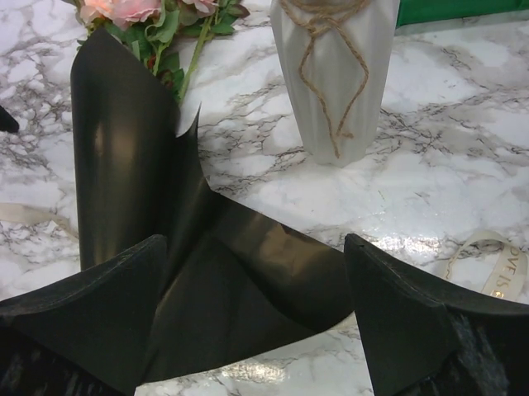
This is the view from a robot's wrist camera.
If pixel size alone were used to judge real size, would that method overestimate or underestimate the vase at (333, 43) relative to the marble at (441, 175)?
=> Overestimate.
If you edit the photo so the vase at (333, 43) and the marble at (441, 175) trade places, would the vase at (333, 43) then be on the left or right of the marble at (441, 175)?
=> Right.
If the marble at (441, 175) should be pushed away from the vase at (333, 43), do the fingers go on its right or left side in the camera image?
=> Left.
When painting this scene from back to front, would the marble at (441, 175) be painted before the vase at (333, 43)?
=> Yes.
